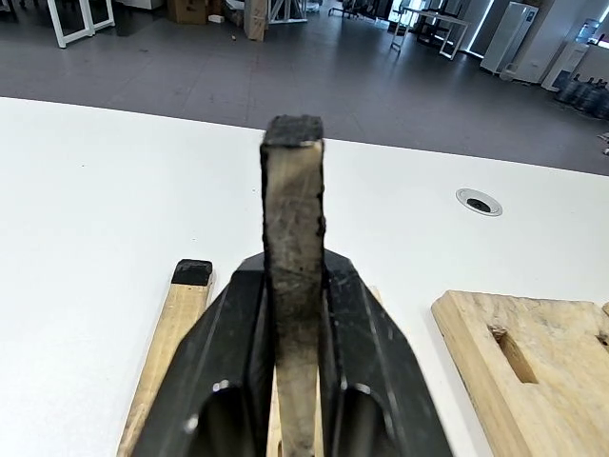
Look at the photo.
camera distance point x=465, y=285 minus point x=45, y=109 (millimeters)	-84
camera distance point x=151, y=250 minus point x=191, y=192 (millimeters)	-60
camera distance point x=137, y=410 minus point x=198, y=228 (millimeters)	-114
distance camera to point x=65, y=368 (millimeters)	162
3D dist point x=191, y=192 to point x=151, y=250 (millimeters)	83
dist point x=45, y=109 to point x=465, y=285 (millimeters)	518
